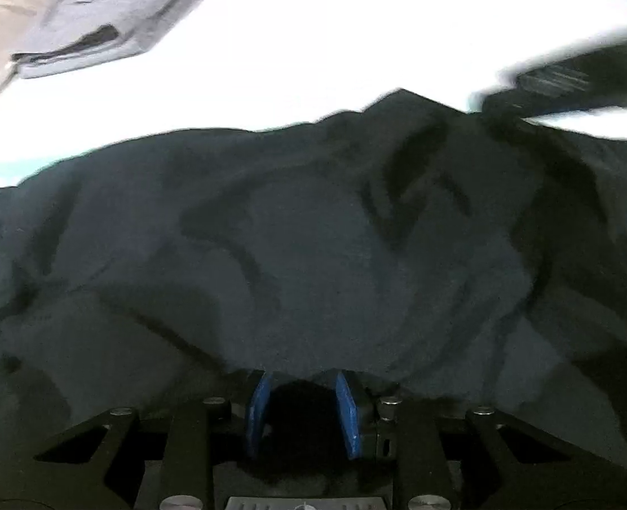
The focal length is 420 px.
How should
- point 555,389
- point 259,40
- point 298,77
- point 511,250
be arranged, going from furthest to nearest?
point 259,40 > point 298,77 > point 511,250 > point 555,389

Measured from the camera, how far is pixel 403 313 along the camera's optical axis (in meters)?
0.16

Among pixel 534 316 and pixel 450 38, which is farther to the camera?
pixel 450 38

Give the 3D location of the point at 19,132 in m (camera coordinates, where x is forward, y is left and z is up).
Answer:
(0.294, 0.259, 0.114)

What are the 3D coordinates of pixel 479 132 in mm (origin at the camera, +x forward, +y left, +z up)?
(213, -92, 69)

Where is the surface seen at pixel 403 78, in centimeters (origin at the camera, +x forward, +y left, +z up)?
(27.7, -6.5, 12.7)

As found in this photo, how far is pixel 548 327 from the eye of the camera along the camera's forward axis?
159 millimetres

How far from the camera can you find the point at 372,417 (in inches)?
3.94

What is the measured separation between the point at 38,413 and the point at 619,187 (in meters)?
0.31

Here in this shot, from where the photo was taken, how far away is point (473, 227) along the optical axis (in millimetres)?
179

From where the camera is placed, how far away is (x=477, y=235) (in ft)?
0.58

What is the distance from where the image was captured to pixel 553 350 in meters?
0.15

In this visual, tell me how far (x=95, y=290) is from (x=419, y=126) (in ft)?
0.60

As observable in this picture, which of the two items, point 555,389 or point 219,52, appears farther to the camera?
point 219,52

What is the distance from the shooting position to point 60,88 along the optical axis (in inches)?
12.86

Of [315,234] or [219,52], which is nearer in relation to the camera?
[315,234]

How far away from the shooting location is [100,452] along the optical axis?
6.8 cm

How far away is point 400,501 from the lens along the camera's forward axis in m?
0.06

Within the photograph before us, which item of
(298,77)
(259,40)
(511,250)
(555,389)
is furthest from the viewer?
(259,40)

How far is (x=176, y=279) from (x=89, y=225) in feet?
0.19

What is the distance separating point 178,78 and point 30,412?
0.863 ft

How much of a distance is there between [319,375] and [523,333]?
0.09 meters

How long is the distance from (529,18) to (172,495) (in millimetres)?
467
